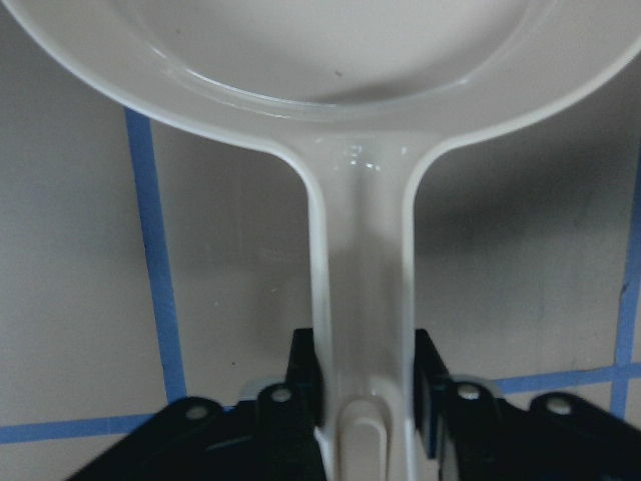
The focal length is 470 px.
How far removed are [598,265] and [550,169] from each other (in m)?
0.06

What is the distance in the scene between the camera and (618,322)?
0.820ft

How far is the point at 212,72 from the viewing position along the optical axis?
0.588ft

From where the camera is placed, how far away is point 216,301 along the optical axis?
0.740 feet

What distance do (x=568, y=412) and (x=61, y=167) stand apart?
209 millimetres

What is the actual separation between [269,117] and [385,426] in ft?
0.37

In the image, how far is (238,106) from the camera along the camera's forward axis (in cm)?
17.8

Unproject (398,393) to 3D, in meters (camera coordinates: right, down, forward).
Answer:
(0.021, 0.047, 0.142)

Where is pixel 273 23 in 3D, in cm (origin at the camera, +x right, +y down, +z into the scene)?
(-2.1, -8.1, 17.7)

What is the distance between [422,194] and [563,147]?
0.07 meters

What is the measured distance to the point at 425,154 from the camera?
0.14 meters

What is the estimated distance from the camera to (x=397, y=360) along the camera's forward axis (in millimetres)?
141

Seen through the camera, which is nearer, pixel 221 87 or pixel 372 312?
pixel 372 312

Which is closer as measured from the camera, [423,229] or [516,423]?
[516,423]

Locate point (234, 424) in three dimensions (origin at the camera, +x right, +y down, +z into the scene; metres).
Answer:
(-0.021, 0.042, 0.106)

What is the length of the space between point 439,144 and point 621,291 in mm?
173

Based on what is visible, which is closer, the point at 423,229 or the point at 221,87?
the point at 221,87

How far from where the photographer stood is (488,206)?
0.23 meters

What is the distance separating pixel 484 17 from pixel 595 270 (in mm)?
141

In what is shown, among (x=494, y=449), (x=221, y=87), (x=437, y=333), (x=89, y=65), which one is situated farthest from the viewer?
(x=437, y=333)

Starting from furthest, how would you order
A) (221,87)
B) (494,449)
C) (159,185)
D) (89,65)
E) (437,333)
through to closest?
(437,333) > (159,185) > (221,87) > (89,65) > (494,449)

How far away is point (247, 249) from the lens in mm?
221

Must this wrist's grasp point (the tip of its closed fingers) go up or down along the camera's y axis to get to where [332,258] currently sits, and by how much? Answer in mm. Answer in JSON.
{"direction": "up", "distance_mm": 33}

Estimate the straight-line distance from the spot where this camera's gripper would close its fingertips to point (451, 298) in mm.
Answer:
93

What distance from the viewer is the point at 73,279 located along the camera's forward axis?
216 mm

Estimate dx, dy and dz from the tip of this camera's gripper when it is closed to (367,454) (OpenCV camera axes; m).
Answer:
(0.000, 0.027, -0.016)

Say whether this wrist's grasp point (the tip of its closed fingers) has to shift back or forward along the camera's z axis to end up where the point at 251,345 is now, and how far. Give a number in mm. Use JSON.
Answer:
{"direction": "forward", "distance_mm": 73}
